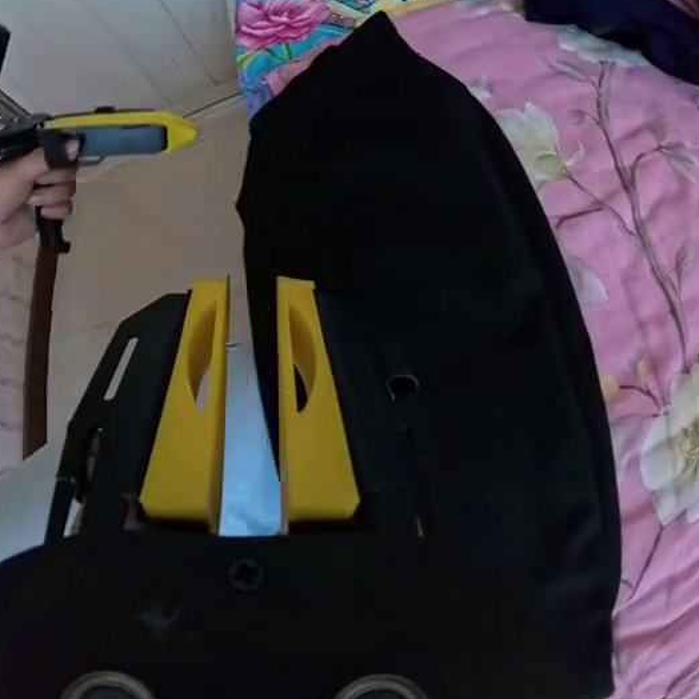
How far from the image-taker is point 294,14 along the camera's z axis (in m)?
0.344

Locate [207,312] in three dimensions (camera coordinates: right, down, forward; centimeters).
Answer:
(-3.8, -0.9, 9.6)

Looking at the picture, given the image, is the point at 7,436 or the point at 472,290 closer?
the point at 472,290

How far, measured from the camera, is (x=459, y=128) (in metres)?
0.230

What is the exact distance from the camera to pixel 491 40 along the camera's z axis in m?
0.268

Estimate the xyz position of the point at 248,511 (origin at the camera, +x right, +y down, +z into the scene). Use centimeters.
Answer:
(-5.9, 10.5, 22.6)

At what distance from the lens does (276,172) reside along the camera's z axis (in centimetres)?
31.7

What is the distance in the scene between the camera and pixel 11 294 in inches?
36.14

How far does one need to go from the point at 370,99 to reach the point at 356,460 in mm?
293

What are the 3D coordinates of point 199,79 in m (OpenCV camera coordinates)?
(-0.425, -0.827, 0.886)

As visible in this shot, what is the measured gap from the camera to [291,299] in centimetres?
10.7

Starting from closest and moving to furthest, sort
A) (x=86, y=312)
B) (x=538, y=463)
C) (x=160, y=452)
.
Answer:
(x=160, y=452), (x=538, y=463), (x=86, y=312)

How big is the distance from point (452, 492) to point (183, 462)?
189mm

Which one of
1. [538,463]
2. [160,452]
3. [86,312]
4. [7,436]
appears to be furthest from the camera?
[86,312]

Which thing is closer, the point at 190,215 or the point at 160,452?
the point at 160,452

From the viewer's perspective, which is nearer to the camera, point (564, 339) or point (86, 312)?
point (564, 339)

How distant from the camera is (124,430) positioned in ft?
0.215

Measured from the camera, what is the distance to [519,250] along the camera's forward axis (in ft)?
0.713

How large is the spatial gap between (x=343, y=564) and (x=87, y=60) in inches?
49.83

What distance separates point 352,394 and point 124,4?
43.08 inches

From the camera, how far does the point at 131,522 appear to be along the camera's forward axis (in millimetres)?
54

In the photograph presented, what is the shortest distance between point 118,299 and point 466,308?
1199 mm

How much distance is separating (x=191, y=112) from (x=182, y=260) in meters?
0.537
